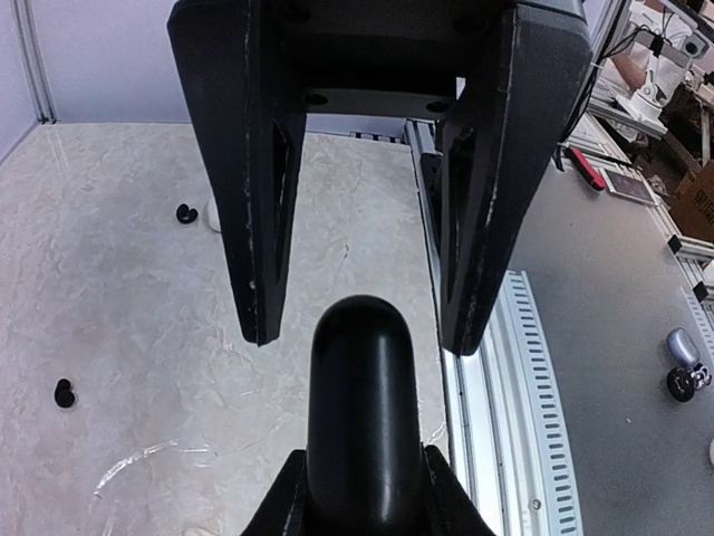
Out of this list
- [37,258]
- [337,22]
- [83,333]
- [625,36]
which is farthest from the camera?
[625,36]

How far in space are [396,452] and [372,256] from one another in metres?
0.39

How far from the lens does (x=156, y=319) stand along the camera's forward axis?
0.36 m

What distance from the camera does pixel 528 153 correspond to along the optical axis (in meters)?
0.07

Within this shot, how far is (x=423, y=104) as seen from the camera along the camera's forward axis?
10.7 cm

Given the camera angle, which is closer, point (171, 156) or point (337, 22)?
point (337, 22)

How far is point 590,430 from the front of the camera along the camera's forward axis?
1.119 ft

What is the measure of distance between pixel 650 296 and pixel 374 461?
61.2 centimetres

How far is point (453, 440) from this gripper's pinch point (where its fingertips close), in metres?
0.27

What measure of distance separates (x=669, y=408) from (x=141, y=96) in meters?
0.96

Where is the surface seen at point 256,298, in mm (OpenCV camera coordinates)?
(-22, 6, 82)

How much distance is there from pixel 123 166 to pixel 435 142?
19.66 inches

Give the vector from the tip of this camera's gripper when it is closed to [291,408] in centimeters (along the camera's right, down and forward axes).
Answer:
(-5.9, 7.0, 23.1)

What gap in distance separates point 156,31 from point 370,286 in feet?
1.80

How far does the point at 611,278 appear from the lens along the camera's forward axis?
0.50m

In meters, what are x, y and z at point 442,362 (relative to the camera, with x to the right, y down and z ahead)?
(0.083, 0.093, 0.378)

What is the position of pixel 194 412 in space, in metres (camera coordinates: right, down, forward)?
(-0.141, 0.124, 0.306)

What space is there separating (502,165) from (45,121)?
2.947ft

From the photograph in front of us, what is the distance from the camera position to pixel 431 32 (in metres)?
0.07

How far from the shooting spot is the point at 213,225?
1.430ft

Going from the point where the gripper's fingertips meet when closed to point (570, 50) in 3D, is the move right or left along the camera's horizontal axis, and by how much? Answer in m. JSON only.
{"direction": "right", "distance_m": 0.037}

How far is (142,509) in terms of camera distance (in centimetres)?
24.2

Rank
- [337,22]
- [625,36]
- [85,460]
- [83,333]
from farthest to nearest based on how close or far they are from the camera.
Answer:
[625,36], [83,333], [85,460], [337,22]

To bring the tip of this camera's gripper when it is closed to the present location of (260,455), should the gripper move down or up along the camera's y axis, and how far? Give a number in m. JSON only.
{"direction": "down", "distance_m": 0.103}

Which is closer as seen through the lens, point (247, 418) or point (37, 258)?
point (247, 418)

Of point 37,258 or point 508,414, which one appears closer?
point 508,414

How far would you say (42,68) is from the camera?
522mm
